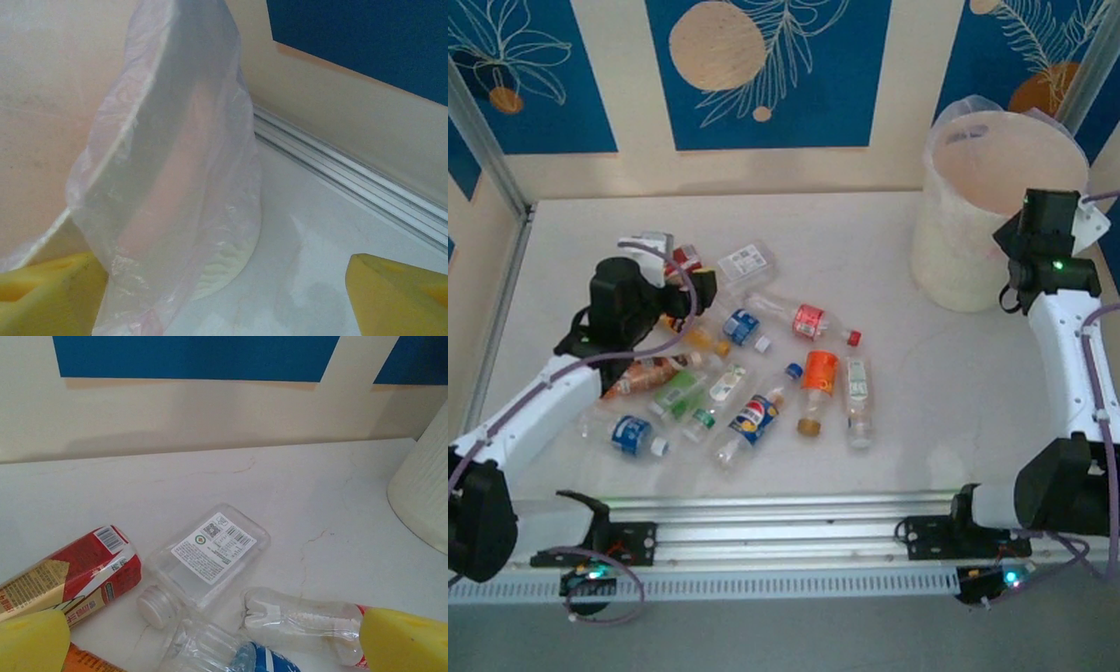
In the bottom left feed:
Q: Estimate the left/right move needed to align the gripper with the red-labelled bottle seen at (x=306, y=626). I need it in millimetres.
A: 93 mm right
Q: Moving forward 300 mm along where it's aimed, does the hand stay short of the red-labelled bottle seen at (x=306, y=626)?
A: nope
